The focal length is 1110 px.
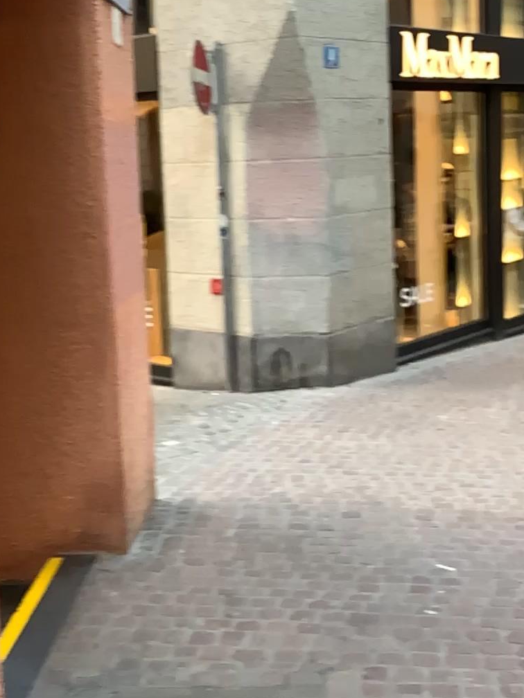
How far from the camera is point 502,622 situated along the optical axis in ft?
12.4

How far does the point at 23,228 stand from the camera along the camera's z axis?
4295 mm

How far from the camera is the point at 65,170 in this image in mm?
4396

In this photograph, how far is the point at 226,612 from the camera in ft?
12.8

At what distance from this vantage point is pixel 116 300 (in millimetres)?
4700

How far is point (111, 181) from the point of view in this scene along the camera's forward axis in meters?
4.55

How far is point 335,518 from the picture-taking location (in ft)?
16.2

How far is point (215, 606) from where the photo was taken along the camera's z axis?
3956 mm

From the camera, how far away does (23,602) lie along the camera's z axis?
12.6 ft
